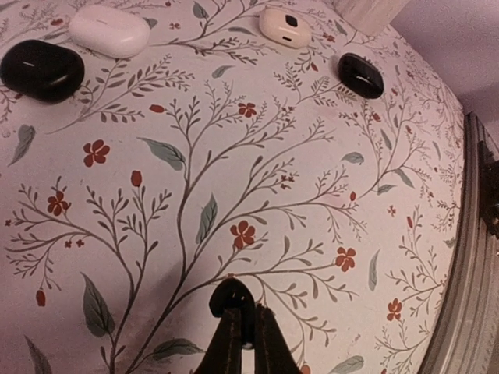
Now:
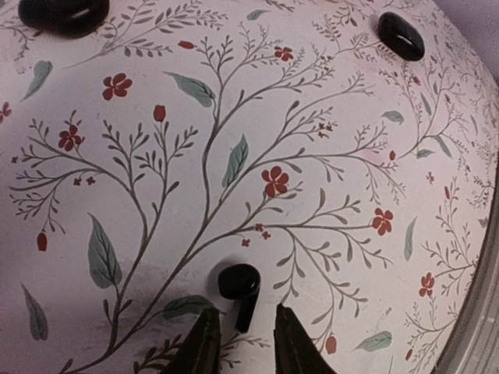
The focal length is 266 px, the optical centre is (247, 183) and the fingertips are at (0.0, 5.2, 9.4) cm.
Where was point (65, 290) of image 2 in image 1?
[66, 340]
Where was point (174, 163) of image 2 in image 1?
[152, 224]
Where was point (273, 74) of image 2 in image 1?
[237, 132]
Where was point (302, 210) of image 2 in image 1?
[269, 258]
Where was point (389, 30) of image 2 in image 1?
[348, 72]
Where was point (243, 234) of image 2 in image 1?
[217, 283]
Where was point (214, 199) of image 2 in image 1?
[190, 254]
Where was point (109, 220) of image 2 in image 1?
[99, 278]
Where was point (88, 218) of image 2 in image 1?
[81, 277]
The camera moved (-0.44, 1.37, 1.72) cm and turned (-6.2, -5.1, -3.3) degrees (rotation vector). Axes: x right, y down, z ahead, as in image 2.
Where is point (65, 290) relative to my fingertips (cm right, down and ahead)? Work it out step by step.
Match in image 1: (66, 340)
Lens distortion: too large to triangulate
Depth by eye ≈ 9.0 cm
Right of the camera ≈ -7.8 cm
Down from the camera ≈ 4.6 cm
From the fingertips = (right, down, depth) − fingertips = (-7.8, 4.6, 9.0) − (0.0, 5.2, 9.4) = (-7.8, -0.6, -0.4) cm
Would closing now pinch that exact spot? no
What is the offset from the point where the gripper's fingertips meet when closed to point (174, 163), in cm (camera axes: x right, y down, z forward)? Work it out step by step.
Match in image 1: (152, 224)
Lens distortion: too large to triangulate
Depth by eye ≈ 11.9 cm
Right of the camera = (x − centre x) × depth / focal length = (174 − 247) × 11.9 / 266 = -3.3 cm
Down from the camera = (y − centre y) × depth / focal length = (163 − 183) × 11.9 / 266 = -0.9 cm
From the fingertips = (right, down, depth) − fingertips = (-3.3, -0.9, 11.9) − (0.0, 5.2, 9.4) = (-3.3, -6.1, 2.5) cm
Would closing now pinch that exact spot? no
